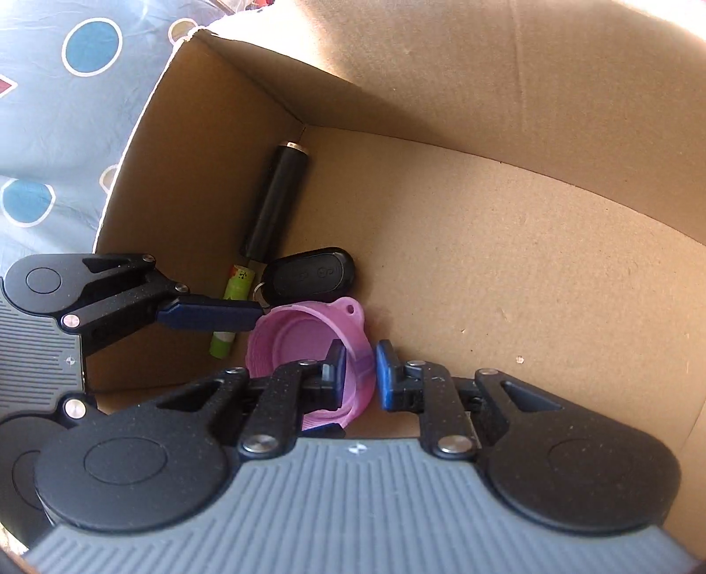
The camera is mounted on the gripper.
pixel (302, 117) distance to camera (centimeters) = 23.9
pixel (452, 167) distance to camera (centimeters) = 19.9
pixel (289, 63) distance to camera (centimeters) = 16.9
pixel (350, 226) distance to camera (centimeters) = 22.5
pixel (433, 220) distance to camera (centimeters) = 20.0
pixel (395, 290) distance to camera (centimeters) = 20.6
